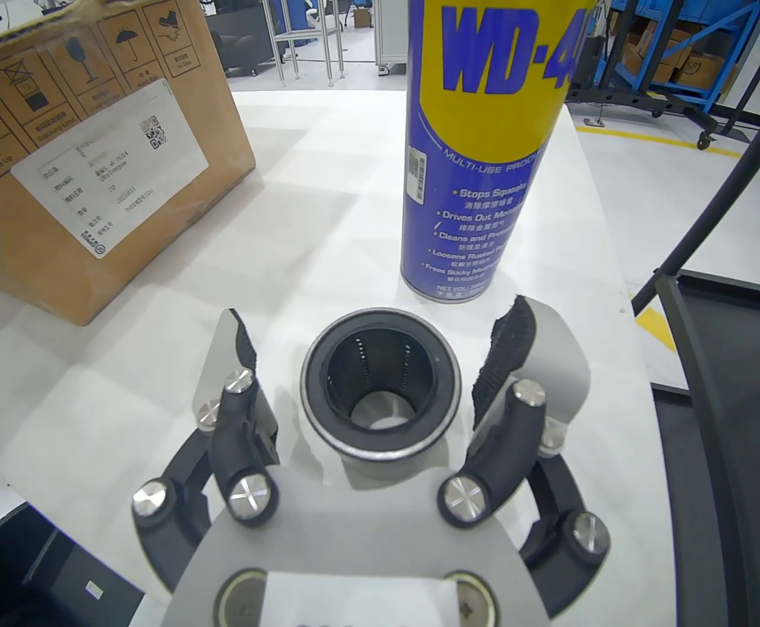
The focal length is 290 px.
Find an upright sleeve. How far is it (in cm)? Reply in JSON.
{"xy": [381, 387], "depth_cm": 15.4}
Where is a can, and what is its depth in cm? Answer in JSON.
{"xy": [475, 177], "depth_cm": 11.8}
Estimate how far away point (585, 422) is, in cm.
14.0
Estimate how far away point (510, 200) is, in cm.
13.0
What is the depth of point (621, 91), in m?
1.753
